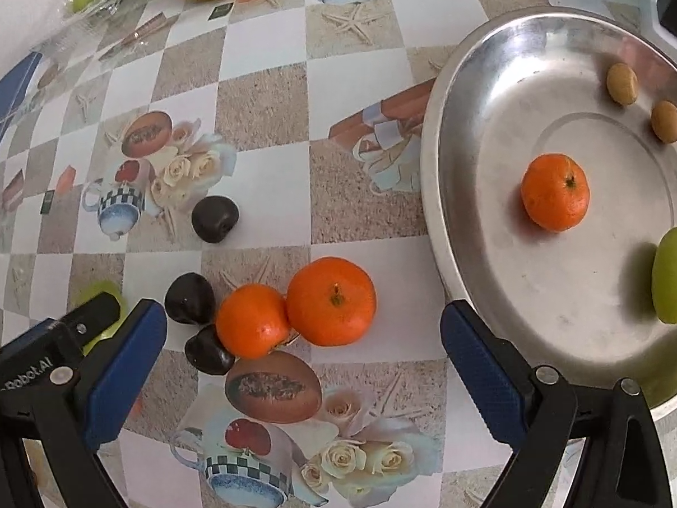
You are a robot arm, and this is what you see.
If the round metal tray at (519, 90) stays put, which way does the tangerine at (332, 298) go to reach it, right or left?
Answer:
right
is the round metal tray at (519, 90) down or up from the tangerine in the photo? one word answer
Answer:
up
is a 2 centimeters opening between the fingers wide enough for the tangerine?
Answer:
no
